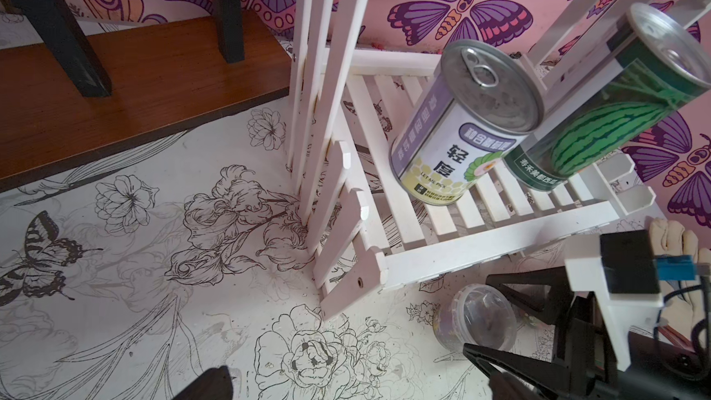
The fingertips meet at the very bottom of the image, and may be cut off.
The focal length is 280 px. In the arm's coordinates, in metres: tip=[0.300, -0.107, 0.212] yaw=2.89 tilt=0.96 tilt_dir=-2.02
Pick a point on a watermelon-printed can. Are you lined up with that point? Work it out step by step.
Watermelon-printed can: at (660, 66)
Spot straight below the gripper: (304, 380)
Offset right in the picture ≈ 0.178 m
Offset up in the picture ≈ 0.161 m
Picture right, in the arm's axes = (cos(yaw), sin(yaw)) = (cos(2.89), sin(2.89)) = (-0.969, 0.249)
Picture up, in the arm's axes = (-sin(yaw), cos(yaw)) = (-0.249, -0.969)
Move = offset right × picture right + offset up × picture up = 0.178 × (-0.969, 0.249) + 0.161 × (-0.249, -0.969) = (-0.213, -0.112) m
Target = tip + move = (0.300, -0.107) + (-0.213, -0.112) = (0.087, -0.219) m
Distance to move = √((-0.213)² + (-0.112)²) = 0.241 m
Lined up (within 0.02 m)? 0.241 ≥ 0.02, so no
